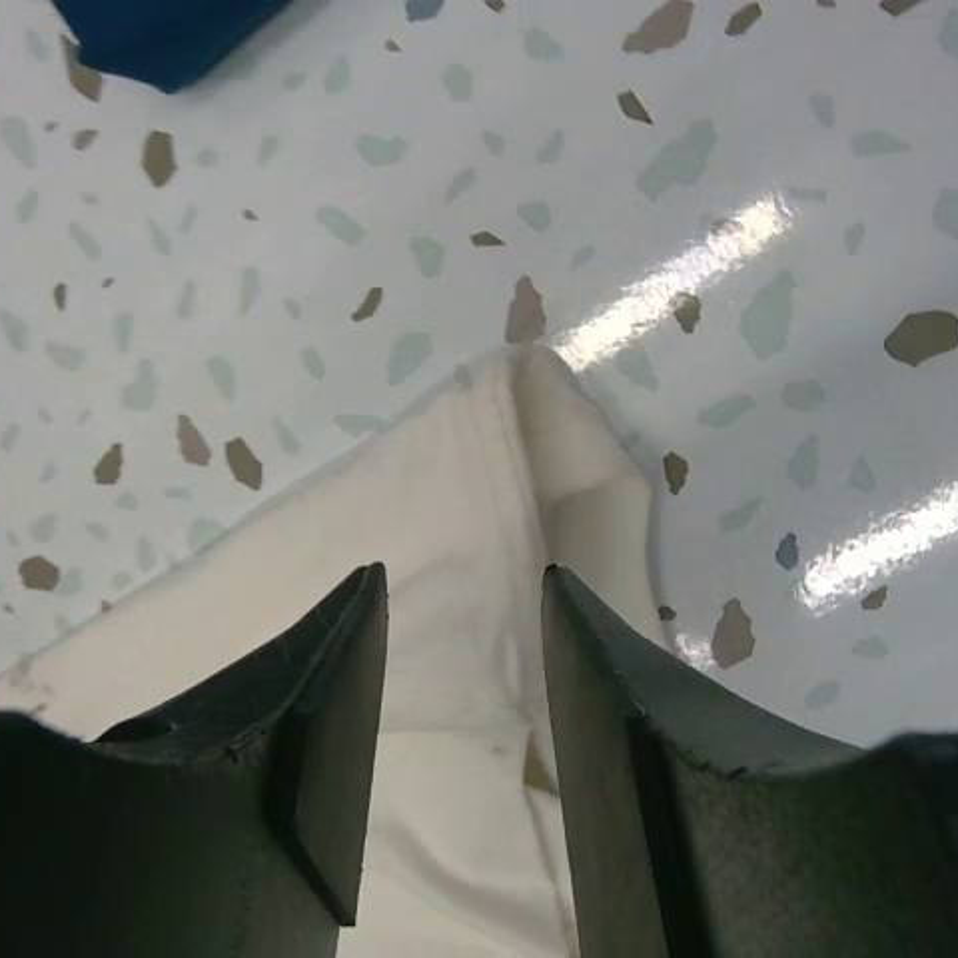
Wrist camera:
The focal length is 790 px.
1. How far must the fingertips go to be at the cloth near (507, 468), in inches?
4.4
